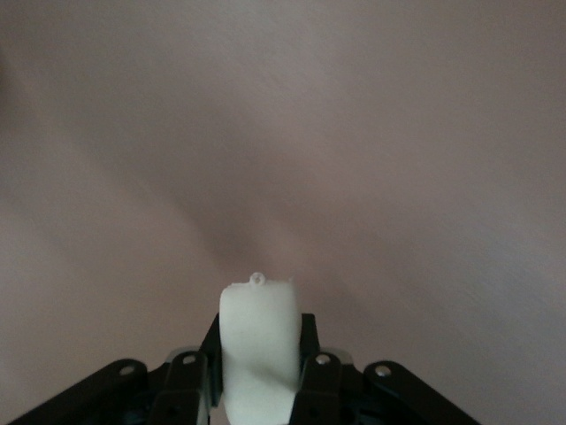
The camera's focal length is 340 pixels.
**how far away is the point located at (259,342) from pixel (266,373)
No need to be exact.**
Best guess: 11 millimetres.

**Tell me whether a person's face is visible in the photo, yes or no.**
No, there is no face in view.

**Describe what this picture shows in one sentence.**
A black gripper holds a white, roughly cylindrical object with a small loop-like bump at its end, against a plain, blurry, pinkish-grey background.

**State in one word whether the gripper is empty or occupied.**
Occupied

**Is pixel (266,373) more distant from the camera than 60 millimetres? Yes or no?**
yes

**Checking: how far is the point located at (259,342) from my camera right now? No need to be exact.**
Around 131 millimetres.

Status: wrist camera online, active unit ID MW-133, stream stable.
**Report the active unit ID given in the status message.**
The active unit ID is MW-133.

